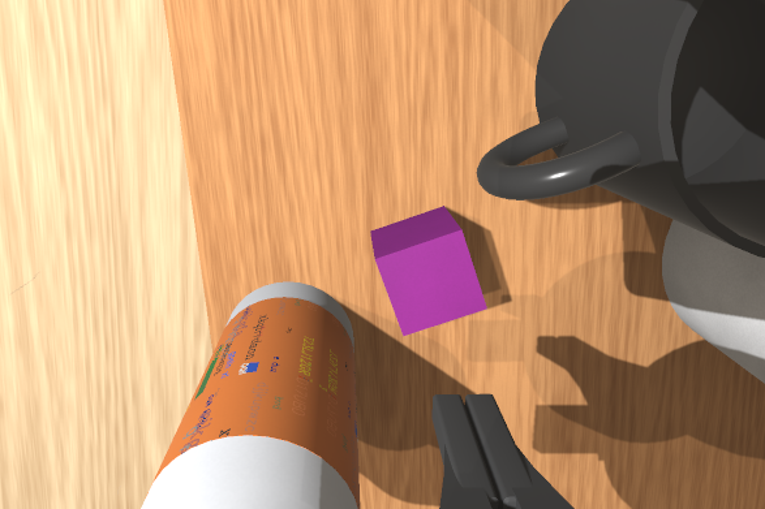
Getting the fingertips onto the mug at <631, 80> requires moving 4.6 centimetres right, 7.3 centimetres up and 2.9 centimetres forward.
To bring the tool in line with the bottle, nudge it left.
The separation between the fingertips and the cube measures 6.5 centimetres.
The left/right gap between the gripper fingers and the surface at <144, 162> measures 10.7 centimetres left.
